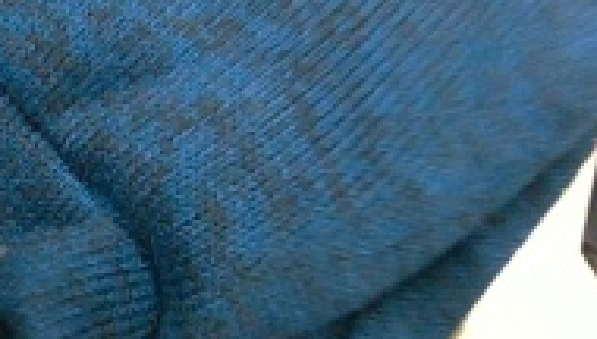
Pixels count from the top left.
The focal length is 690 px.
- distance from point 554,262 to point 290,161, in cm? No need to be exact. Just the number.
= 5
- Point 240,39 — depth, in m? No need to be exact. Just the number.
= 0.12
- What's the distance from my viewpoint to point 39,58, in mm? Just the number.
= 103
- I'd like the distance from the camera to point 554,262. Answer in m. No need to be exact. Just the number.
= 0.13
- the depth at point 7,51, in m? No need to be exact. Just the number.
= 0.10
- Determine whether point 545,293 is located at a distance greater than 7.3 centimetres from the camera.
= Yes
